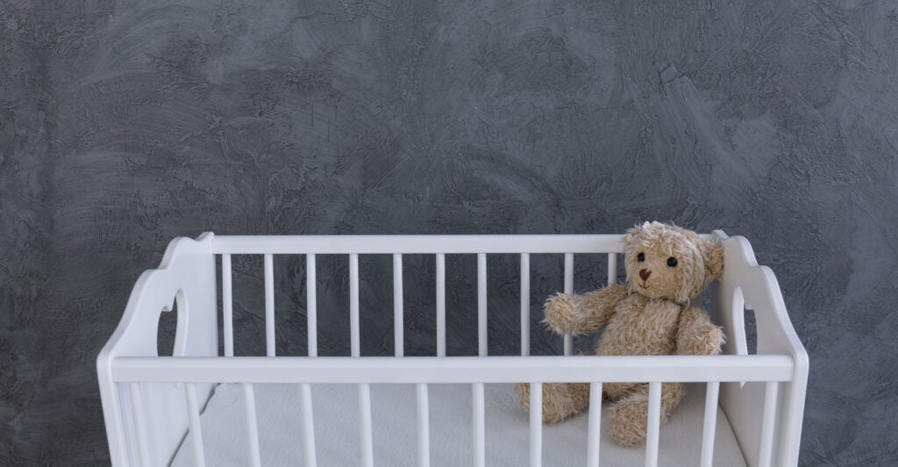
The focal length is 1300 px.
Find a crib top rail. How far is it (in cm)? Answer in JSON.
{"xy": [446, 371], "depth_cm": 154.4}
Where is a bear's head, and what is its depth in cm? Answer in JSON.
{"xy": [670, 262], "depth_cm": 184.0}
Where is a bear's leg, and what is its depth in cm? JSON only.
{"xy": [638, 413], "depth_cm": 178.1}
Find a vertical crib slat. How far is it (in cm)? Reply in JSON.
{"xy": [481, 304], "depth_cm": 196.8}
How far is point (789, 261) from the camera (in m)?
2.139
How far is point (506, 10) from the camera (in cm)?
207.1
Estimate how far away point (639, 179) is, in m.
2.112
